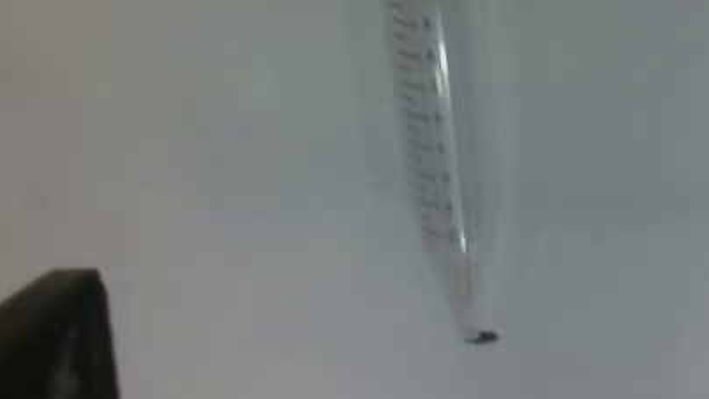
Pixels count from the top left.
[request] lateral offset of the test tube seen at x=425, y=52 from the gripper fingers? I need it in millimetres. Count right as positive.
[reply] -14
[request] Tell me the along-axis distance from the gripper's tips to the test tube seen at x=425, y=52. I need it in millimetres.
[reply] 108
